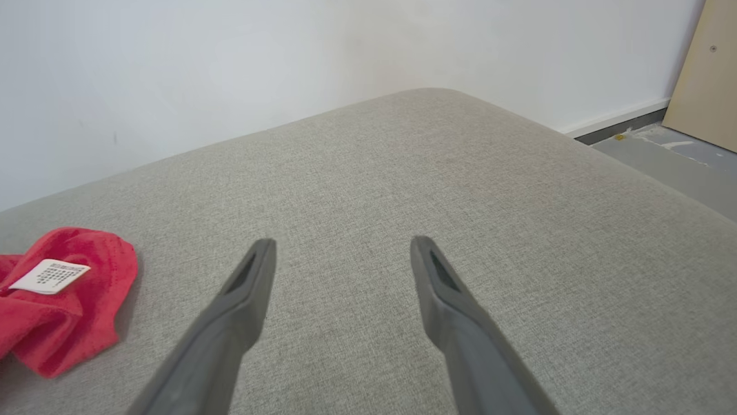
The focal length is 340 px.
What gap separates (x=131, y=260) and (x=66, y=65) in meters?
0.441

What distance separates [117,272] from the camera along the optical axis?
20.7cm

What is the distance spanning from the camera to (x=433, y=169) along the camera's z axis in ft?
0.957

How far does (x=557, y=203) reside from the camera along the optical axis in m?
0.244

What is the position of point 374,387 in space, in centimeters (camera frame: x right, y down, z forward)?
(0.3, 8.4, 15.7)

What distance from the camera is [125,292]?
7.74 inches

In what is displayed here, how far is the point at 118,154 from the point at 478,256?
1.974 ft

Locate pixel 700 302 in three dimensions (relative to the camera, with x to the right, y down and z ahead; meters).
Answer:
(0.173, 0.050, 0.175)

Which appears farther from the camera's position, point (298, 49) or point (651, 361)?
point (298, 49)

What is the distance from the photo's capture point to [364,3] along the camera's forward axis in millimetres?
566

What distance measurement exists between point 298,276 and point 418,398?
0.097 m

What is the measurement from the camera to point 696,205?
9.19 inches

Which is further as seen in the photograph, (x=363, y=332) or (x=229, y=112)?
(x=229, y=112)

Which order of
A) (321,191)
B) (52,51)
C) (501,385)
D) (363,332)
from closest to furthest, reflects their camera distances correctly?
(501,385), (363,332), (321,191), (52,51)

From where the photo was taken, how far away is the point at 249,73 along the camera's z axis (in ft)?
1.824

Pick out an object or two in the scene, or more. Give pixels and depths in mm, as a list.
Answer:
- pale wall (257, 46): 540 mm

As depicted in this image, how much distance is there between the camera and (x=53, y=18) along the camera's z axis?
16.86 inches

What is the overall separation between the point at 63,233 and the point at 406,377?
0.753ft
